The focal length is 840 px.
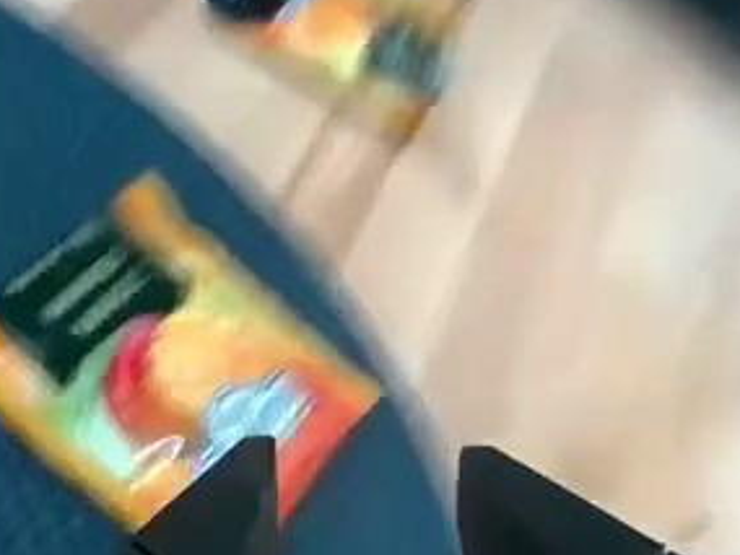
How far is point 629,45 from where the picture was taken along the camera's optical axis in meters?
0.398

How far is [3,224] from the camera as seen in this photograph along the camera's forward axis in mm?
180

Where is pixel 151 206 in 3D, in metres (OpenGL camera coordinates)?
(-0.053, 0.017, -0.202)

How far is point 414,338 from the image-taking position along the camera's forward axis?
230mm

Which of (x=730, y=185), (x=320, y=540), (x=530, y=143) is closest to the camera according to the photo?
(x=320, y=540)

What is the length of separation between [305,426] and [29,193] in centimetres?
8.3

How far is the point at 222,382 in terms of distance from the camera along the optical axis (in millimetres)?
186

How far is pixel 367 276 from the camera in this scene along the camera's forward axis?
234 mm

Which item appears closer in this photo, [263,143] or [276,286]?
[276,286]

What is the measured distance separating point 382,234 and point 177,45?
0.265ft

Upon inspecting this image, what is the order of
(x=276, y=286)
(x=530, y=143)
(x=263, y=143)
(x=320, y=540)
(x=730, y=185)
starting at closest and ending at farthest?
1. (x=320, y=540)
2. (x=276, y=286)
3. (x=263, y=143)
4. (x=530, y=143)
5. (x=730, y=185)

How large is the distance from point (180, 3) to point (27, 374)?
0.450 feet

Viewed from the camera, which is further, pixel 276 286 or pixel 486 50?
pixel 486 50

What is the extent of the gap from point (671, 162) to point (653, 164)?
0.014 m

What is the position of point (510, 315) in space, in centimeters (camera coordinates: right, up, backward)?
(4.1, -1.2, -25.5)

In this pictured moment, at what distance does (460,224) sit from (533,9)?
147 millimetres

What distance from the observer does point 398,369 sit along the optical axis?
22.1cm

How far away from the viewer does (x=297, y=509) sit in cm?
18.0

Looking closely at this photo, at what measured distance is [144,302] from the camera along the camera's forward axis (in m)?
0.187

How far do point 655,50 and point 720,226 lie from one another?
0.104m

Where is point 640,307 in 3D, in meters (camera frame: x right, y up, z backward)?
(0.091, -0.011, -0.293)

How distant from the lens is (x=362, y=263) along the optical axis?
23.5cm
